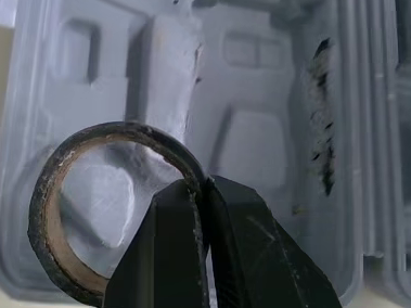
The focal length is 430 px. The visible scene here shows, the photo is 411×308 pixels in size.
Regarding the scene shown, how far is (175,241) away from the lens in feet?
0.229

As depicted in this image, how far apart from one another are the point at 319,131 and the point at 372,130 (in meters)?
0.019

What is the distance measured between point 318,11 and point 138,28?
0.239 feet

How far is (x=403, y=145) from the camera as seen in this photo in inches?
6.96

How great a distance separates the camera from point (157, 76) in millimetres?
144

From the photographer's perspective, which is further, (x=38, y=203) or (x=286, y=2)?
(x=286, y=2)

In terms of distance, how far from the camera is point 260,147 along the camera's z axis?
0.156 metres

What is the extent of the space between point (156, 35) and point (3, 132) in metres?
0.061

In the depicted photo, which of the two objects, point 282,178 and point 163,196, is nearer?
point 163,196

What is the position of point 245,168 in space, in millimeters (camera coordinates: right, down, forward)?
(14, 5, 152)

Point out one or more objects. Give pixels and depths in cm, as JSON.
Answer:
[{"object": "black tape roll", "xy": [43, 228], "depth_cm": 9.3}]

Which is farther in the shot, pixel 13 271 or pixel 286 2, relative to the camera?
pixel 286 2

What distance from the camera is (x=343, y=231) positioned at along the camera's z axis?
0.154m

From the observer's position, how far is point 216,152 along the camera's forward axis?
0.489 feet

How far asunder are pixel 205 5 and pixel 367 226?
98 mm

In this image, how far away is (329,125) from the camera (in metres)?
0.163

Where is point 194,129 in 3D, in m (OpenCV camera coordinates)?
(-0.004, -0.008, 0.148)

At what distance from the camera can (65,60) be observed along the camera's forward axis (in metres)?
0.134
